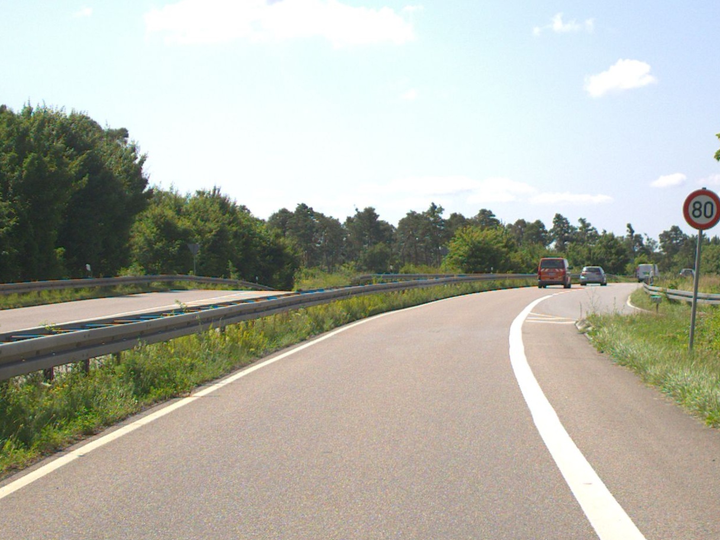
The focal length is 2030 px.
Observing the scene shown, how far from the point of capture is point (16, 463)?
14.4 m

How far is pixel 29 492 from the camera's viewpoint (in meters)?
13.1

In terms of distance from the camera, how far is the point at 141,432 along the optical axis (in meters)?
17.7

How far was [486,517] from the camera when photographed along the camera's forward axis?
1211 cm

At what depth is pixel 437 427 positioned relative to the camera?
18.5m

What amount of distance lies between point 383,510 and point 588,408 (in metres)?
8.78

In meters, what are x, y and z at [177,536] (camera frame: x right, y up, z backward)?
(-1.01, -1.46, -11.17)

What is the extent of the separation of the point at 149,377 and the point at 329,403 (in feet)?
6.50

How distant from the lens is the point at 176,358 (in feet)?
74.9

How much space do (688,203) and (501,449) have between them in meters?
14.0

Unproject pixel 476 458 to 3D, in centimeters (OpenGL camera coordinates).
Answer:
(90, -145, -1561)

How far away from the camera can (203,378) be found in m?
23.0

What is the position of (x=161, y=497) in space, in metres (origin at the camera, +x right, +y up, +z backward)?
(-1.26, -1.43, -12.92)

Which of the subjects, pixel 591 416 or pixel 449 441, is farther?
pixel 591 416

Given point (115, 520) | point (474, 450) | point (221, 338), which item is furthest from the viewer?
point (221, 338)

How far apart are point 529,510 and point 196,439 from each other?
16.7 feet

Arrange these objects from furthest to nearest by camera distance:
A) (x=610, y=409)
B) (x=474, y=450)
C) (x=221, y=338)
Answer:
(x=221, y=338), (x=610, y=409), (x=474, y=450)

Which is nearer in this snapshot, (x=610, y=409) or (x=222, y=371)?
(x=610, y=409)

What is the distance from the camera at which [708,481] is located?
14.2 m

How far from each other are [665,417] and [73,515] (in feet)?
30.8

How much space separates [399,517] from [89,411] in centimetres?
666

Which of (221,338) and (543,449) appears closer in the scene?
(543,449)

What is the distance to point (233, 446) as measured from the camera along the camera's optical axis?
16.5 metres
